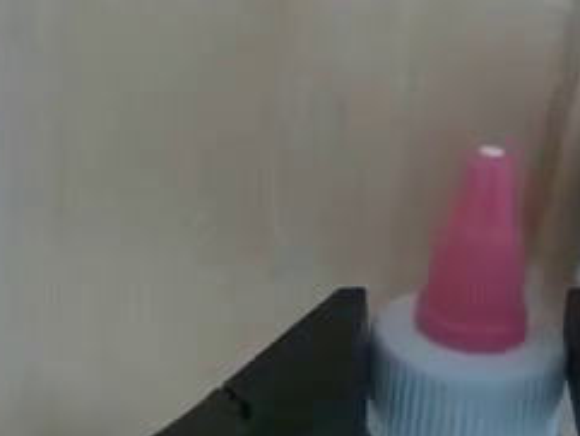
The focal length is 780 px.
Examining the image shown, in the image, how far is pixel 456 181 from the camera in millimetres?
115

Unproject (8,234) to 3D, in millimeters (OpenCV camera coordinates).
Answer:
(-42, 2, 124)

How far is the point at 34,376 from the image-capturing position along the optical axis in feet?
0.436

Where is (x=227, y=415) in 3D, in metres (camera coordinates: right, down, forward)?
(-0.005, 0.017, 0.071)

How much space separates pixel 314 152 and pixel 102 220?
0.110 feet

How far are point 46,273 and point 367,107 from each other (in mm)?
55

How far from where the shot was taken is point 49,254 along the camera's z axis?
12.4 cm

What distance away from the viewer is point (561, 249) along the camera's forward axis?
0.387 feet

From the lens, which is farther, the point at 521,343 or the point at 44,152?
the point at 44,152

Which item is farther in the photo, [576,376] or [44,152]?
[44,152]

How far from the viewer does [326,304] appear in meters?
0.101

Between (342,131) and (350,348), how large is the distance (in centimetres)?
3.9

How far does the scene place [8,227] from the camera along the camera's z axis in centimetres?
12.3

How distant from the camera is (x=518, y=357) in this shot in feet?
0.309

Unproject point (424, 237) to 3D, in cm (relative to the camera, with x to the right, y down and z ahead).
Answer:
(2.1, 0.3, 11.9)

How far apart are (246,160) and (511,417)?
0.052 meters

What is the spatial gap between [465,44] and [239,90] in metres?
0.033

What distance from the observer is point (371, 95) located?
111mm

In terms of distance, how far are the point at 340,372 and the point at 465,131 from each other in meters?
0.047

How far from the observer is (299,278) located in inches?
4.85

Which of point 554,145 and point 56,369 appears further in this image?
point 56,369
